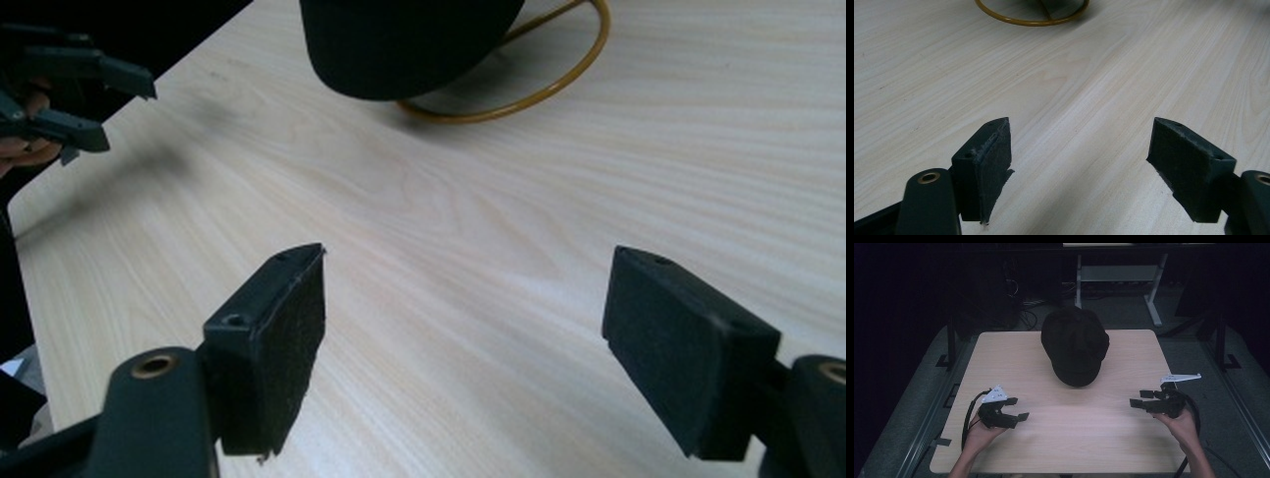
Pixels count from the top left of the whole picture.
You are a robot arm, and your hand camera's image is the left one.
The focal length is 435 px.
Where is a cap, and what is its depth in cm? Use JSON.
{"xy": [410, 38], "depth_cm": 20.7}
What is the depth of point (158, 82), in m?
0.553
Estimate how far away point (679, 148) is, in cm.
20.9
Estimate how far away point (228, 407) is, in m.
0.068
